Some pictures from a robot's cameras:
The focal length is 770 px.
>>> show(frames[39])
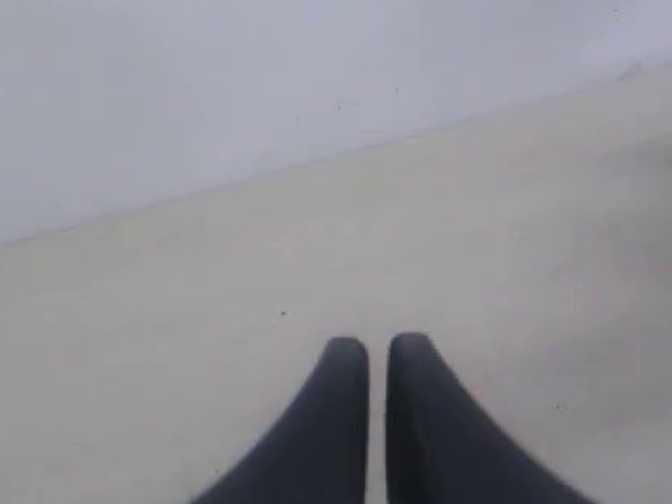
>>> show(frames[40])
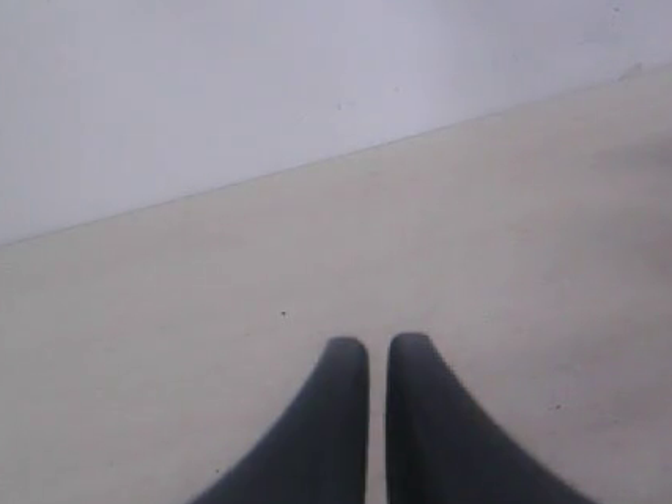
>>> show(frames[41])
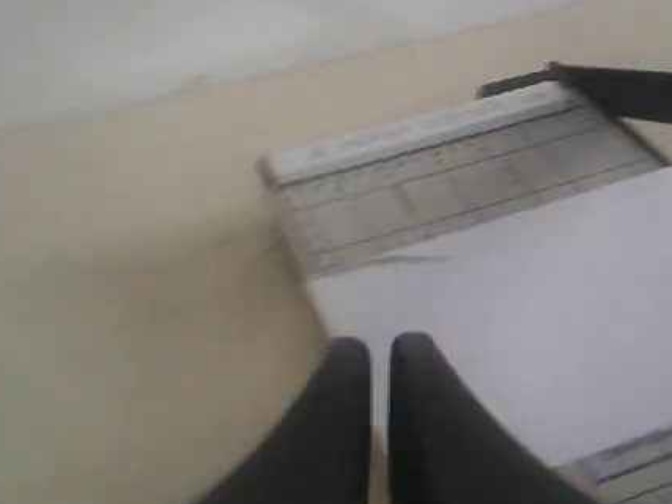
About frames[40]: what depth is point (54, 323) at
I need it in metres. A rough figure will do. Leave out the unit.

0.54

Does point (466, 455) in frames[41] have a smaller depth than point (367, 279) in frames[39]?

yes

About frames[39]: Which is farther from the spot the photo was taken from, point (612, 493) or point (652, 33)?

point (652, 33)

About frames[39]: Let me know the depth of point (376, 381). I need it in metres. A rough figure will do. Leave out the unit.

0.42

